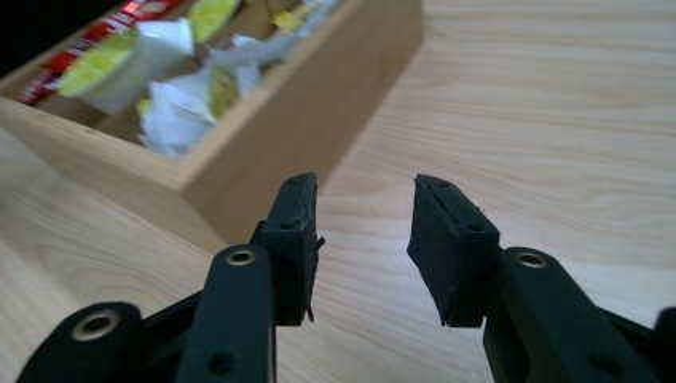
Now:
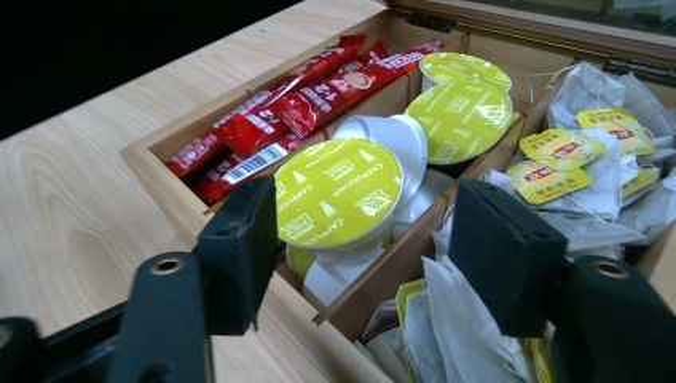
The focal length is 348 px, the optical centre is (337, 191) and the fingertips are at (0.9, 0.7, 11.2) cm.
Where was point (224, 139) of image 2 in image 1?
[51, 68]
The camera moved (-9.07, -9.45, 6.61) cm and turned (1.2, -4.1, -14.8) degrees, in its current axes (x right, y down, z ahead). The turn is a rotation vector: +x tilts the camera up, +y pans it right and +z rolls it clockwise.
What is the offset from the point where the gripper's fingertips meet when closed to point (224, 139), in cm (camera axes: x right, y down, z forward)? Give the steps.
Same point in image 1: (51, 68)
Lens distortion: small
Without the rotation = (51, 68) rotated by (-1.2, 4.1, 14.8) degrees = (129, 20)
Disparity in y = 20 - 139 = -119 px
Pixels from centre = 20 - 191 = -171 px
Depth = (focal length * move down - pixels from centre * move ahead) / disparity = (348 * (-9.45) - (-171) * 6.61) / (-119) = (-3288.6 - (-1130.31)) / (-119) = -2158.29 / (-119) = 18.1 cm
Right of the camera = (x - centre x) * depth / focal length = (224 - 337) * 18.1 / 348 = -5.9 cm
Down from the camera = (y - centre y) * depth / focal length = (139 - 191) * 18.1 / 348 = -2.7 cm
From the fingertips = (right, down, depth) - fingertips = (-5.9, -2.7, 18.1) - (0.9, 0.7, 11.2) = (-6.8, -3.4, 6.9) cm
Would closing now pinch that exact spot? no
